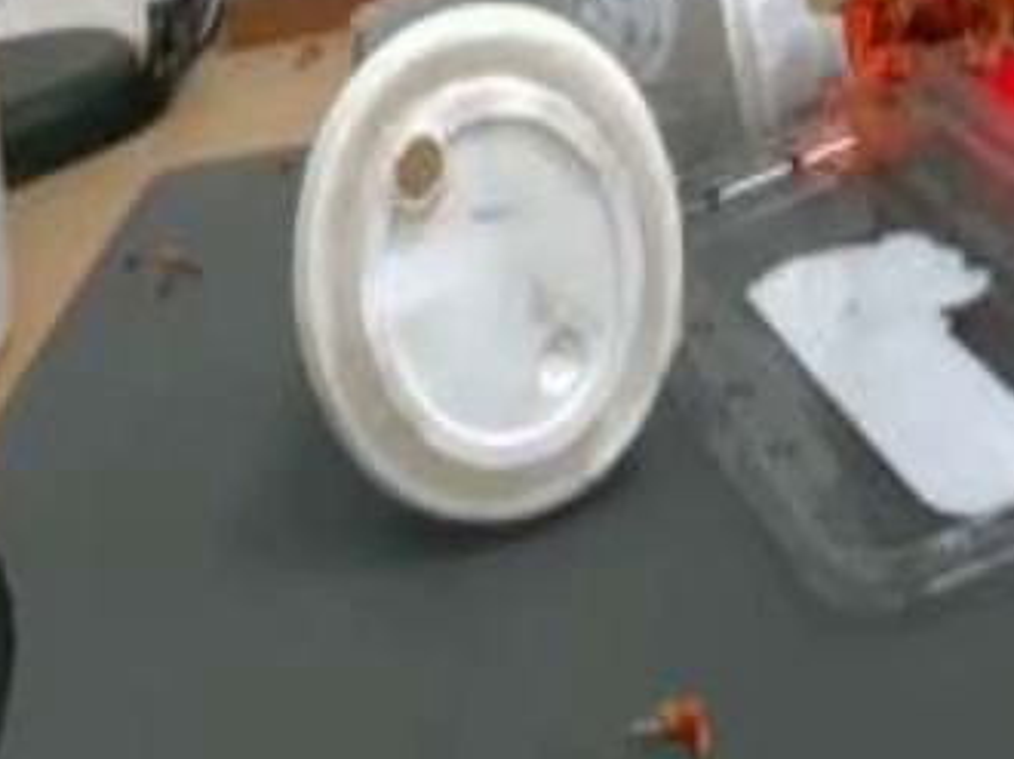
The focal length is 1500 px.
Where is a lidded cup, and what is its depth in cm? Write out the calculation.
Position in the image: (490, 262)
Edge pixels: (293, 264), (683, 264)
Size in the image = 683 − 293 = 390 px
True size ≈ 8.9 cm
Depth = focal length × true size / size in the image = 1500 × 8.9 / 390 = 34.2 cm
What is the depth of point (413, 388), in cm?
33.3
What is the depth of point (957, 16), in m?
0.539
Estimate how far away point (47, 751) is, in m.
0.317
